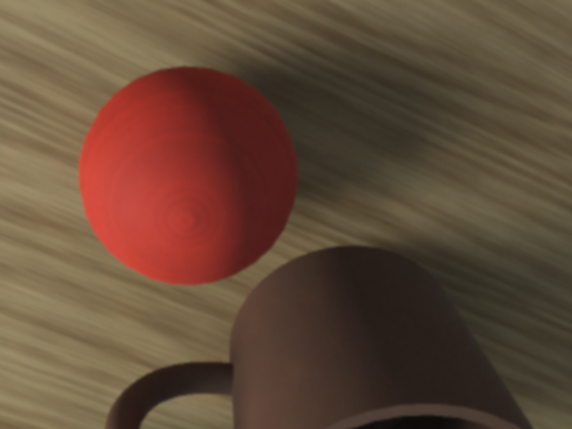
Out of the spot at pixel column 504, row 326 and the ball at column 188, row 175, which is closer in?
the ball at column 188, row 175
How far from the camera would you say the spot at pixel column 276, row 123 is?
around 17.2 cm
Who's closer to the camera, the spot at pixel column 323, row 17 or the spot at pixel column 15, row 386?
the spot at pixel column 323, row 17
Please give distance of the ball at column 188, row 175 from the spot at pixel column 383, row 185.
around 8.4 cm
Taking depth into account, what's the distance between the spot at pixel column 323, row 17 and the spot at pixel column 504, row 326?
around 12.3 cm
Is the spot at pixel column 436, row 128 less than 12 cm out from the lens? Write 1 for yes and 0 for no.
0
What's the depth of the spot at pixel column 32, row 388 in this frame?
around 23.6 cm
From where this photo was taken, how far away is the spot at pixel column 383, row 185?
around 22.1 cm
